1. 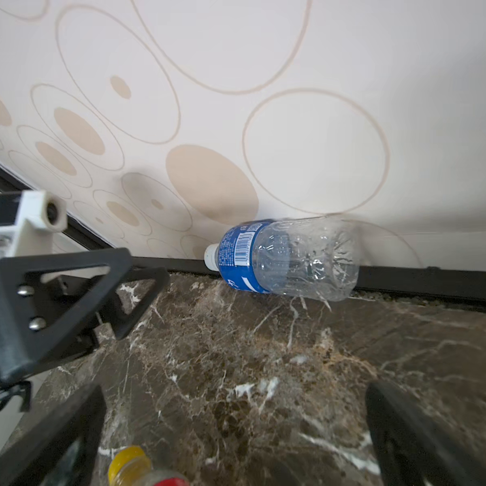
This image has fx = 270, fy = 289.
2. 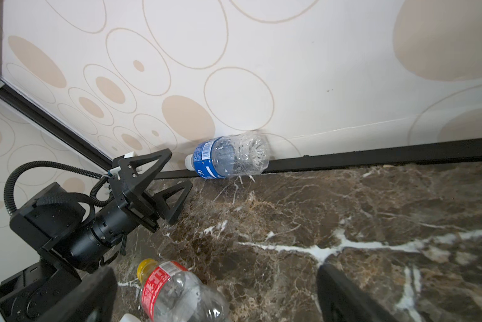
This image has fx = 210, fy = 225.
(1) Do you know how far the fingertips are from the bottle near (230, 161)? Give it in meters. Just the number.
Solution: 0.248
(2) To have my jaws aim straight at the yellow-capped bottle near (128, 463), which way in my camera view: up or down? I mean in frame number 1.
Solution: down
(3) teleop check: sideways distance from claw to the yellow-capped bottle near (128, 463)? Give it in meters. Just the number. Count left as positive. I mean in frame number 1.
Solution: +0.076
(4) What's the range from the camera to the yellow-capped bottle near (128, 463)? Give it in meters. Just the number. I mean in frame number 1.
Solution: 0.199
